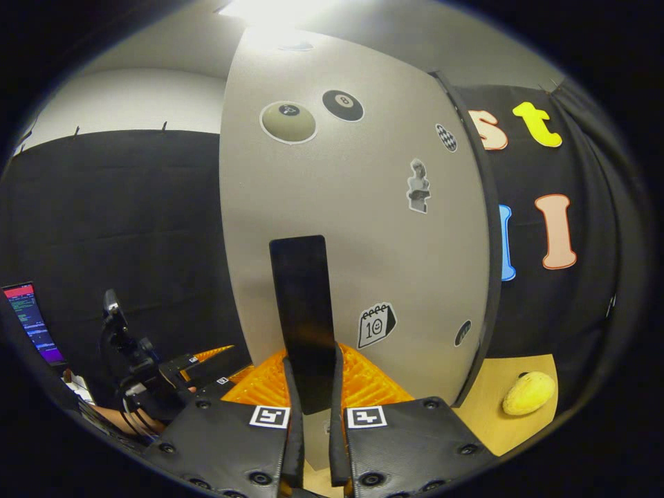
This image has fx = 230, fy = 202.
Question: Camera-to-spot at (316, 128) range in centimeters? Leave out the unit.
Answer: 12.6

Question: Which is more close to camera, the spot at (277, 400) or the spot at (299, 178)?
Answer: spot at (277, 400)

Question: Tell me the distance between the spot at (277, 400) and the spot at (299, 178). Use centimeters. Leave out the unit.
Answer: 12.7

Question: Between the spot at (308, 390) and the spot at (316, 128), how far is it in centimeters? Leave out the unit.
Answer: 18.0

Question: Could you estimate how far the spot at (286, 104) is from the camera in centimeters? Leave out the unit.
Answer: 11.7

